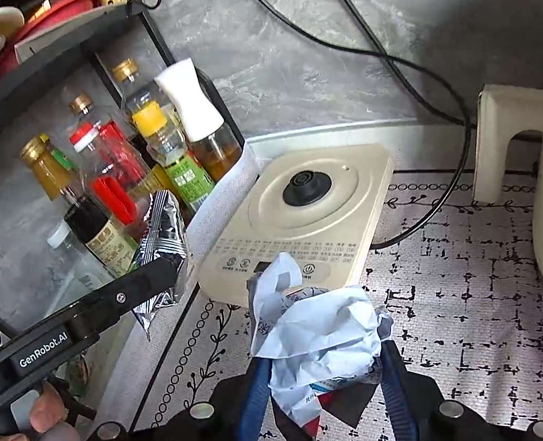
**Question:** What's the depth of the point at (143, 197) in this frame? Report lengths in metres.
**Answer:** 0.353 m

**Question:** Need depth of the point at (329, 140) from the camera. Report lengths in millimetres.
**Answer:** 397 mm

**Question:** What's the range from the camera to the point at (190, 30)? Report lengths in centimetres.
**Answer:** 36.4 cm

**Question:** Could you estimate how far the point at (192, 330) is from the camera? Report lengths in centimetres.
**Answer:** 31.8 cm

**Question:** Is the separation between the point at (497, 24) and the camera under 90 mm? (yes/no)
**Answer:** No

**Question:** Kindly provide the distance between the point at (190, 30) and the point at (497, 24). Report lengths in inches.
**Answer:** 13.9 in

